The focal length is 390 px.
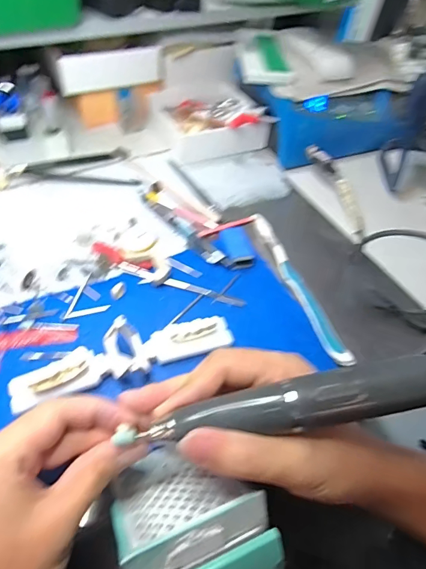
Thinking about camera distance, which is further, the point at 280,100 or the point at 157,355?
the point at 280,100

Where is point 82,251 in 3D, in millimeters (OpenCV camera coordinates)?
(-132, -33, 388)

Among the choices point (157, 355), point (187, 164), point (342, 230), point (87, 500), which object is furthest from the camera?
point (187, 164)

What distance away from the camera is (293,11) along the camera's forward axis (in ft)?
1.706

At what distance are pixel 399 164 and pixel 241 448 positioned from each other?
42.0 cm

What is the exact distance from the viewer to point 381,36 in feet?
2.292

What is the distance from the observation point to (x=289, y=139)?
1.610 feet

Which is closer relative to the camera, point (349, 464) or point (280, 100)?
point (349, 464)

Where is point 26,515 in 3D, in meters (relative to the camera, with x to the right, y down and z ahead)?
(-0.089, 0.109, 0.183)

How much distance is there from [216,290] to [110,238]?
12.5cm

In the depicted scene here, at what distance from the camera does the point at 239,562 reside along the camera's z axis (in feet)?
0.639

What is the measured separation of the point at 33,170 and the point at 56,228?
4.53 inches

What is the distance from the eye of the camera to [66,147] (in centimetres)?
48.3

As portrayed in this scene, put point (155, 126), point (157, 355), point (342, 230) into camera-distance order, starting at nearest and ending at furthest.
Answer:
point (157, 355) → point (342, 230) → point (155, 126)

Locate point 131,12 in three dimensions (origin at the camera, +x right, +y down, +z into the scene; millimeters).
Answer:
(-93, -308, 438)

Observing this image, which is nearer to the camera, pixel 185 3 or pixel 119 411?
pixel 119 411

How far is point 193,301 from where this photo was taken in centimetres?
36.0

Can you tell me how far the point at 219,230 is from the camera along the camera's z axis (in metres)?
0.413

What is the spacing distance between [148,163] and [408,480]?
1.356 ft

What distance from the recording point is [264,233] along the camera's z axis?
408 millimetres

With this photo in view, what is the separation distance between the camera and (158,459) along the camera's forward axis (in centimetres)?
26.5

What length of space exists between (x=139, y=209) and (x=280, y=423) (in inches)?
11.65

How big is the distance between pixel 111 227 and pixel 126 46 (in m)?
0.275
